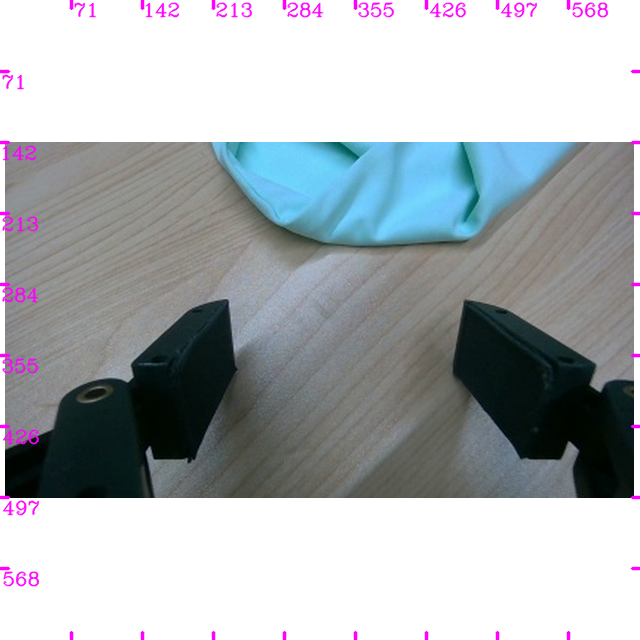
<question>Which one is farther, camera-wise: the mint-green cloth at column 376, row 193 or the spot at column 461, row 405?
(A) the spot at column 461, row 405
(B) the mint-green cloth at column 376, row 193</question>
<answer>B</answer>
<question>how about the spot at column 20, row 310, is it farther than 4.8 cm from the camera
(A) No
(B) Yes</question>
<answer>B</answer>
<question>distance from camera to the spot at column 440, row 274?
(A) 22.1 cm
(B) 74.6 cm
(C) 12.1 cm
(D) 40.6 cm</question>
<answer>C</answer>
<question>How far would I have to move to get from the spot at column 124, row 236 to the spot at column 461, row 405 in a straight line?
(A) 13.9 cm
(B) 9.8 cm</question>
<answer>A</answer>
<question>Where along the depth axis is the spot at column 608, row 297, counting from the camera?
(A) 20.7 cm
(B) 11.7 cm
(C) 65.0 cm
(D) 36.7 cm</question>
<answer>B</answer>
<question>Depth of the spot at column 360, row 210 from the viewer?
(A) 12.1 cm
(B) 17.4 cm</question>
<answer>A</answer>
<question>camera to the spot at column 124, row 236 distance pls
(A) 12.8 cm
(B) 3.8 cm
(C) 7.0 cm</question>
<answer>A</answer>
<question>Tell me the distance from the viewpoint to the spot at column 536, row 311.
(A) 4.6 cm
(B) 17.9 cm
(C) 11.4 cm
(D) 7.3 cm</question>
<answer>C</answer>
